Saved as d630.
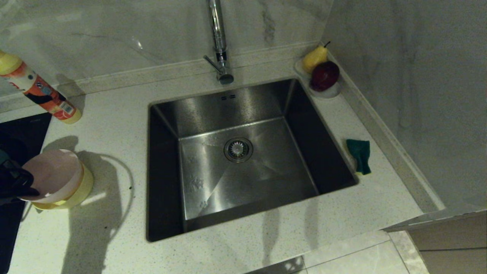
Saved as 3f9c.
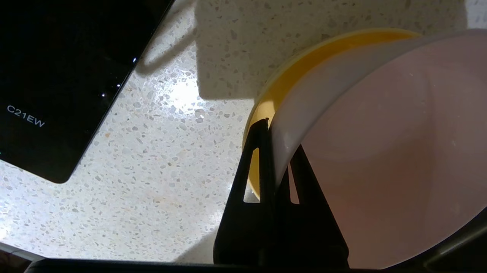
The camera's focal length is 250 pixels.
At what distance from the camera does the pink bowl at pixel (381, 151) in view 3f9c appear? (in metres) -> 0.161 meters
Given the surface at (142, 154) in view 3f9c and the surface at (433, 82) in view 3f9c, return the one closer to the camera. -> The surface at (433, 82) in view 3f9c
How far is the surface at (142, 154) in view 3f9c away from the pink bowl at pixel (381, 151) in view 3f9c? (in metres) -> 0.163 meters
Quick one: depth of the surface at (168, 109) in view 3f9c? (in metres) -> 0.163 meters
